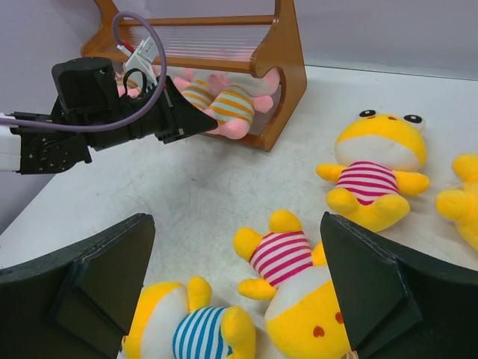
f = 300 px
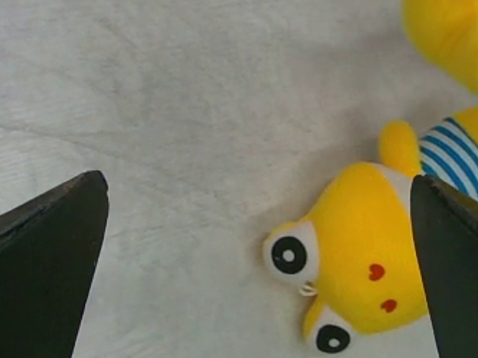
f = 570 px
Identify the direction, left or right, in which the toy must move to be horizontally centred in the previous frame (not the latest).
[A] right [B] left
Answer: B
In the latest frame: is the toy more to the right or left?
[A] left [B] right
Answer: B
